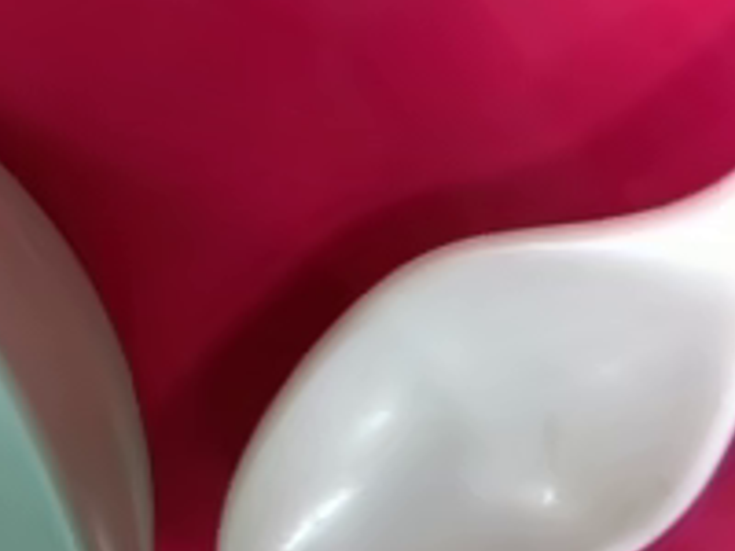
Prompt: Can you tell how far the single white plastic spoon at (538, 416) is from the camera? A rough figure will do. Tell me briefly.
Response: I'd say 11 cm.

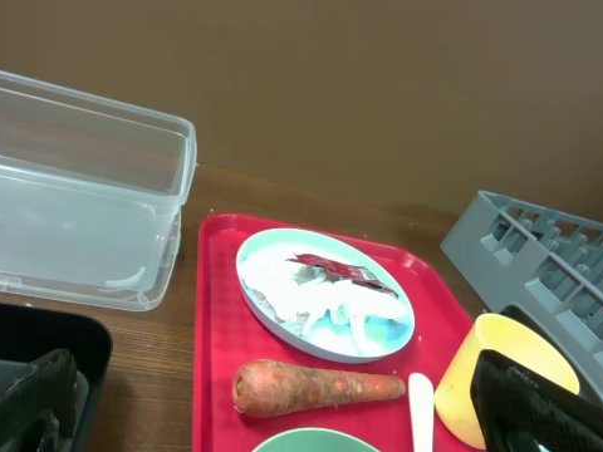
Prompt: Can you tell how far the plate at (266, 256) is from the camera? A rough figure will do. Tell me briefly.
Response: I'd say 43 cm.

